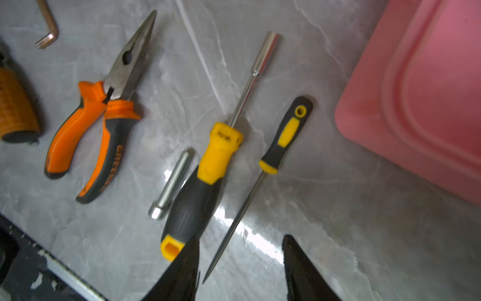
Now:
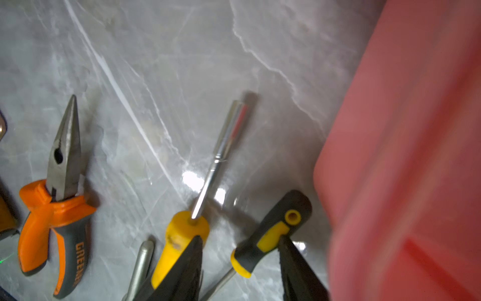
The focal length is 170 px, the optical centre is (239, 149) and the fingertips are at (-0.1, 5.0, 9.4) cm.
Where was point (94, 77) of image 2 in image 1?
[165, 6]
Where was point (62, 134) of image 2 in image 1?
[137, 39]
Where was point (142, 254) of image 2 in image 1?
[184, 157]
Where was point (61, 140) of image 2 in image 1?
[134, 43]
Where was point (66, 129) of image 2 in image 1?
[141, 35]
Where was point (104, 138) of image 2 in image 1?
[163, 57]
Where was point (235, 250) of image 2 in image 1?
[263, 156]
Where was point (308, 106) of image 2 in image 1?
[335, 53]
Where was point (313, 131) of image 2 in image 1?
[336, 71]
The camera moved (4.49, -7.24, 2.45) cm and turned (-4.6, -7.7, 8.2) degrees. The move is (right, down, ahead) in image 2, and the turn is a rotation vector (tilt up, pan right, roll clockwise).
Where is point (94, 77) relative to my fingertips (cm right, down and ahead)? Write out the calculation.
Match in image 1: (165, 6)
Lens distortion: small, but non-square pixels can throw off triangulation
Depth by eye ≈ 12.5 cm
Right of the camera ≈ -10.8 cm
Down from the camera ≈ -5.0 cm
From the fingertips = (right, down, depth) − fingertips = (-10.8, -5.0, 12.5) − (-0.1, 5.0, 9.4) = (-10.7, -10.0, 3.1) cm
Between the fingers? no
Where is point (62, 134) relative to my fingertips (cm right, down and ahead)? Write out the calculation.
Match in image 1: (137, 39)
Lens distortion: small, but non-square pixels can throw off triangulation
Depth by eye ≈ 11.5 cm
Right of the camera = (x − centre x) × depth ÷ focal length = (62 − 239) × 11.5 ÷ 170 = -12.0 cm
Down from the camera = (y − centre y) × depth ÷ focal length = (134 − 149) × 11.5 ÷ 170 = -1.0 cm
From the fingertips = (right, down, depth) − fingertips = (-12.0, -1.0, 11.5) − (-0.1, 5.0, 9.4) = (-11.9, -6.0, 2.1) cm
Between the fingers? no
